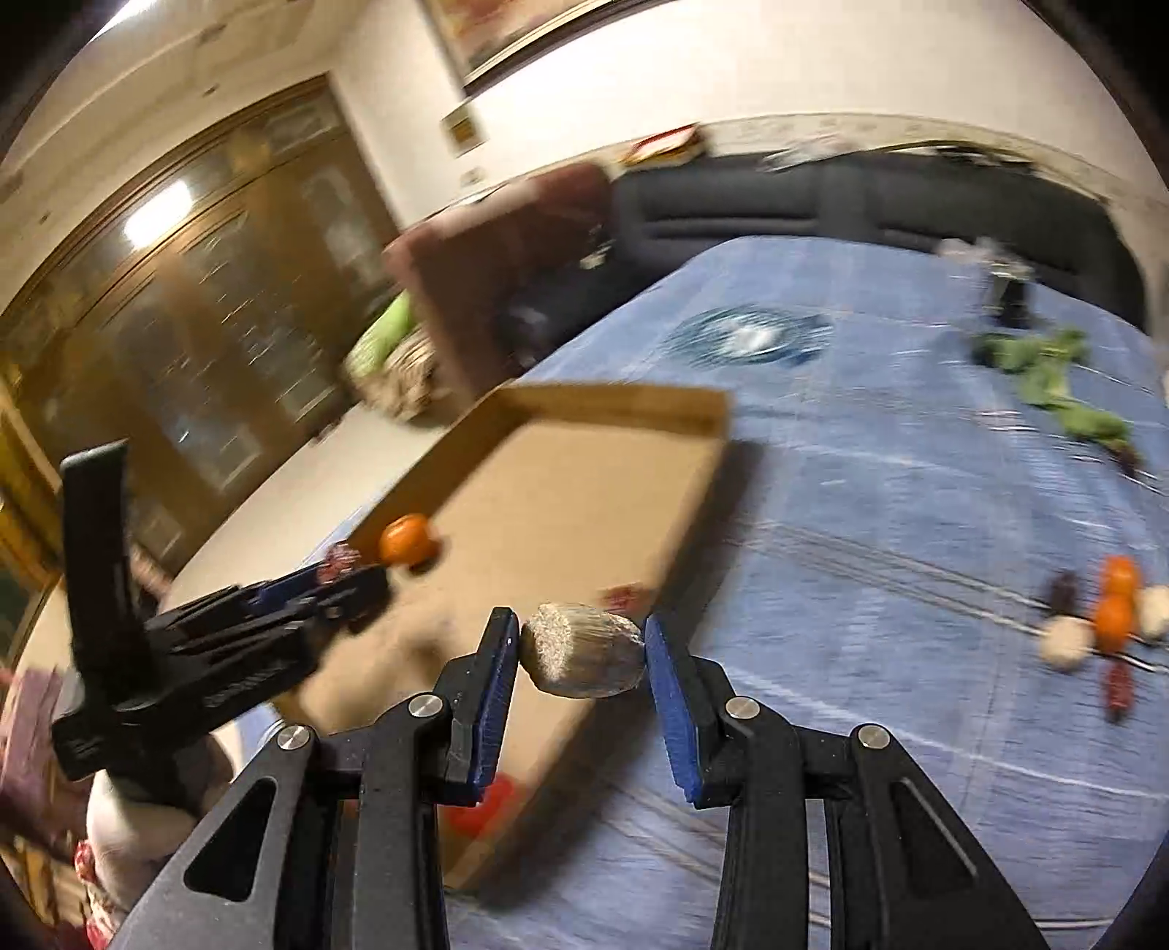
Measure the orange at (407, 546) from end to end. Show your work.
True span ~ 3.3 cm
Edges: (397, 519), (414, 566)
Apparent span = sqrt((414 - 397)**2 + (566 - 519)**2) = 50 px
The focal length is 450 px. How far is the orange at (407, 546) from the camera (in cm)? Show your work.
Depth = focal length * true span / apparent span = 450 * 3.3 / 50 = 29.7 cm
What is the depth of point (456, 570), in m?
0.28
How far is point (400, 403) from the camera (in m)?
2.10
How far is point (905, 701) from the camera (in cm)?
14.1
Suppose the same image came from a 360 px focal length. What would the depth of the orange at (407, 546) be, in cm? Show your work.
Depth = focal length * true span / apparent span = 360 * 3.3 / 50 = 23.8 cm
